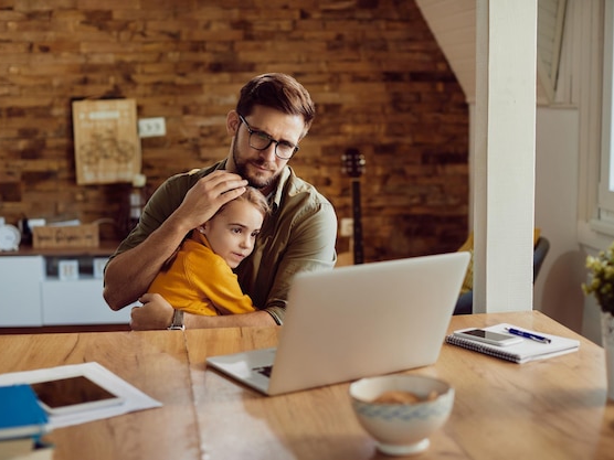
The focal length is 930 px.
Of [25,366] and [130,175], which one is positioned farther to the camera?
[130,175]

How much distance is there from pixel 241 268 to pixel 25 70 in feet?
10.3

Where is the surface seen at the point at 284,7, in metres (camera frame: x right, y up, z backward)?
(-0.13, 1.27, -5.30)

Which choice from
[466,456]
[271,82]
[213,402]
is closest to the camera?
[466,456]

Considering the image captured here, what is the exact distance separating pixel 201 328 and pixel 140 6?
332cm

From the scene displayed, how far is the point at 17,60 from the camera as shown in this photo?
5282 millimetres

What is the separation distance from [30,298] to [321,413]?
3765mm

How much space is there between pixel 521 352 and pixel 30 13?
4169 mm

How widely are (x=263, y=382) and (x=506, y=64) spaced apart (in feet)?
3.49

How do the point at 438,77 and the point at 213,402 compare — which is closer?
the point at 213,402

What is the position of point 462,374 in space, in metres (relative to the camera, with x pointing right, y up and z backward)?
(0.30, -0.28, -1.79)

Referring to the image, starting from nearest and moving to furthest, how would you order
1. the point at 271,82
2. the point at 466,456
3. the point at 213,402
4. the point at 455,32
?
the point at 466,456, the point at 213,402, the point at 271,82, the point at 455,32

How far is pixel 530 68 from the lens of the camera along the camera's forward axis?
230cm

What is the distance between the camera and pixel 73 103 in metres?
5.30

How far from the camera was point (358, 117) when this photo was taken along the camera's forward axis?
542 centimetres

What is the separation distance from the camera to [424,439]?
1406 millimetres

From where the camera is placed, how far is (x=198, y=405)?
1604mm

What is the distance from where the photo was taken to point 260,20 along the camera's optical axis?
530 cm

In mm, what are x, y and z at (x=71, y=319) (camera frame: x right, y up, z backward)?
(-1275, -484, -5028)

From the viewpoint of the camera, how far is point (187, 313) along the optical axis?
2.39m

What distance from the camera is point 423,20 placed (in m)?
5.38

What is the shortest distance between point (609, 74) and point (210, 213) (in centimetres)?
205

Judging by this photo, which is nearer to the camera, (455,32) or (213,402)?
(213,402)
